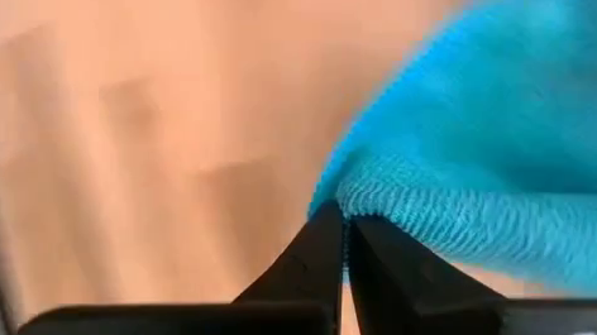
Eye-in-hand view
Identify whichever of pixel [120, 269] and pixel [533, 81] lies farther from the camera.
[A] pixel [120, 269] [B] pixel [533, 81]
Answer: [A]
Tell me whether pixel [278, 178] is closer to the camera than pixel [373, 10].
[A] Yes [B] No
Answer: [B]
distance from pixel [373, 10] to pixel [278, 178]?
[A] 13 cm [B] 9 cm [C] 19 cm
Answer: [B]
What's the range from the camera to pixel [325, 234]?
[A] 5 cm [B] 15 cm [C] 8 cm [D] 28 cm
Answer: [C]
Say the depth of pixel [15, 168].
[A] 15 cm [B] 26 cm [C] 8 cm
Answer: [B]
